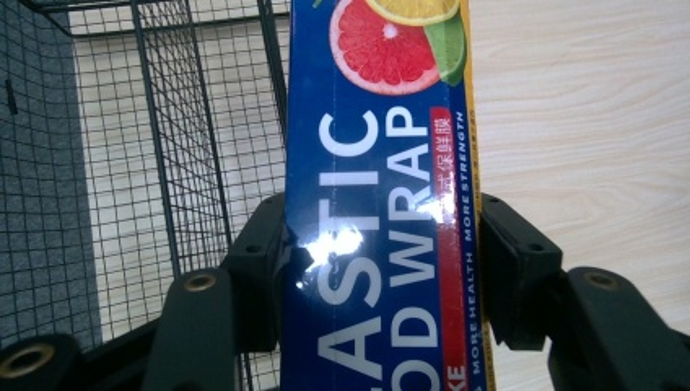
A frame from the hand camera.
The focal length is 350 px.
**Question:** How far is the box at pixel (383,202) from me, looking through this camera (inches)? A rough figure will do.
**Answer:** It's roughly 3 in from the lens.

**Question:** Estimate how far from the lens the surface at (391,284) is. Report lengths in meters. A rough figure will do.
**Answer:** It's 0.08 m away.

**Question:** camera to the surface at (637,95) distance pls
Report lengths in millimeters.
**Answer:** Approximately 395 mm.

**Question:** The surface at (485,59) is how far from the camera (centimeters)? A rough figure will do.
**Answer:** Roughly 38 cm.

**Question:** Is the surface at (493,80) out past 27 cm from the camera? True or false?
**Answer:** true

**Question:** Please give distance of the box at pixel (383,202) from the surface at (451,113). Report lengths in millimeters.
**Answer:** Roughly 28 mm.

